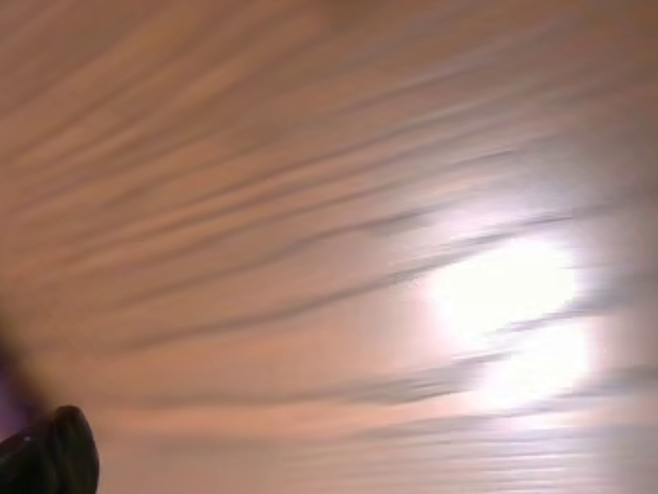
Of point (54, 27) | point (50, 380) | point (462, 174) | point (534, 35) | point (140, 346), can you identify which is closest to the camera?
point (534, 35)

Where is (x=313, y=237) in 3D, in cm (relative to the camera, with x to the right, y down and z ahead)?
(-0.3, -0.3, 16.3)

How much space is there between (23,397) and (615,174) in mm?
233

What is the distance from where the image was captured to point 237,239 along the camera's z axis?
0.17 m

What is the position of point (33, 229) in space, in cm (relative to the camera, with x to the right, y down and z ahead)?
(-9.2, -0.6, 20.3)

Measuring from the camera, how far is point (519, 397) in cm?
16.4

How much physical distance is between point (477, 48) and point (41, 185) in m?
0.14

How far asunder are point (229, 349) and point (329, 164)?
77mm

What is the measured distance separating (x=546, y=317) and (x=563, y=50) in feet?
0.21

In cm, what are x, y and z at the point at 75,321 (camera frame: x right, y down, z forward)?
(-8.5, 2.5, 21.9)

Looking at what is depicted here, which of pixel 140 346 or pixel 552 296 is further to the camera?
pixel 140 346

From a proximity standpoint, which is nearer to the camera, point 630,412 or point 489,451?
point 630,412

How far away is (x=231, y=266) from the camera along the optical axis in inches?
7.05

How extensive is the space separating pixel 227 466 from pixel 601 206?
163 mm

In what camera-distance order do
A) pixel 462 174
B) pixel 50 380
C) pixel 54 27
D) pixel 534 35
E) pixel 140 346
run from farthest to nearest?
pixel 50 380 > pixel 140 346 > pixel 54 27 > pixel 462 174 > pixel 534 35

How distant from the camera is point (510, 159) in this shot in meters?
0.13

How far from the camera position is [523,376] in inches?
6.31

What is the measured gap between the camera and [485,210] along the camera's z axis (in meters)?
0.14

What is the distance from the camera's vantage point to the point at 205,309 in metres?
0.19

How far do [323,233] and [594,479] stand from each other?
4.01 inches

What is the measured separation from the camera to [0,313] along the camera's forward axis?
234 mm

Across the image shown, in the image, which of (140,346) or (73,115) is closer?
(73,115)

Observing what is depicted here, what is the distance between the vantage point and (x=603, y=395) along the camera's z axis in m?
0.15
